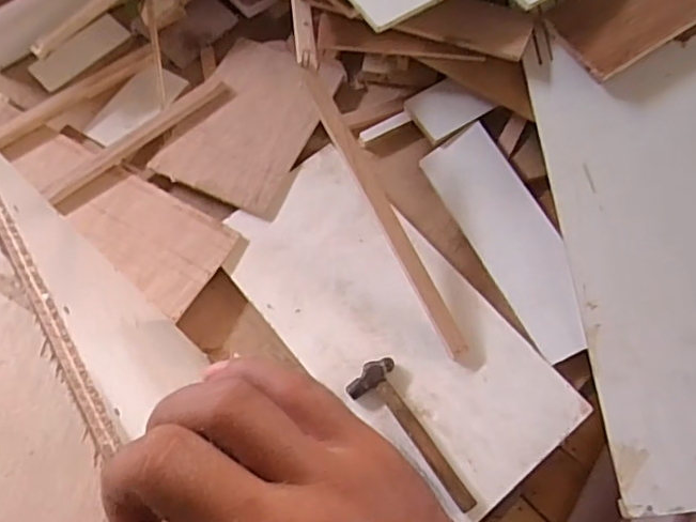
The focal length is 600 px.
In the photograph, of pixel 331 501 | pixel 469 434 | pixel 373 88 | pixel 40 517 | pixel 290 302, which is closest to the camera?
pixel 331 501

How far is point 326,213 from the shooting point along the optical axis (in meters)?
0.78

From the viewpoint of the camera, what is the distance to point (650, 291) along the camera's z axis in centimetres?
68.7

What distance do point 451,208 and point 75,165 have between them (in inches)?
20.16

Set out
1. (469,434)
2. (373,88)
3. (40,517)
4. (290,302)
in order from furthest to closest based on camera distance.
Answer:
(373,88) > (290,302) > (469,434) > (40,517)

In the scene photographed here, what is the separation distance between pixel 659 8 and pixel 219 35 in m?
0.60

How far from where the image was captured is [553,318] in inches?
28.32

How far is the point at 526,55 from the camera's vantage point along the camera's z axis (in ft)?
2.50

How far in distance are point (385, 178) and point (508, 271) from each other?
0.21 meters

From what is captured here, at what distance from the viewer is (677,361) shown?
0.67 meters

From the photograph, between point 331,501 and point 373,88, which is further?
point 373,88

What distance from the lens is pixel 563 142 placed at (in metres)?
0.74

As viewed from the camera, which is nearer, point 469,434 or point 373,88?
point 469,434

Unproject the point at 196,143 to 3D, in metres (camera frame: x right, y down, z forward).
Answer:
(-0.209, -0.161, 0.826)

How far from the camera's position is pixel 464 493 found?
63.6cm

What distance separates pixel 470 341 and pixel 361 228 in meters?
0.20

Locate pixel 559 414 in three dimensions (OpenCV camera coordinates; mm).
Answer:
(239, 173, 679)

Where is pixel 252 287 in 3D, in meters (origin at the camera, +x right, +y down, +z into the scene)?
(-0.119, 0.033, 0.755)

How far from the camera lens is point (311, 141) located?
82.7 cm

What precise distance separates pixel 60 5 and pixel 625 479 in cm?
96.9

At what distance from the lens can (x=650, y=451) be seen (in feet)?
2.19

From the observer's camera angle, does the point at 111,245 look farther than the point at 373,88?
No

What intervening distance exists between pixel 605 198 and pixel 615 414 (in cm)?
25.1
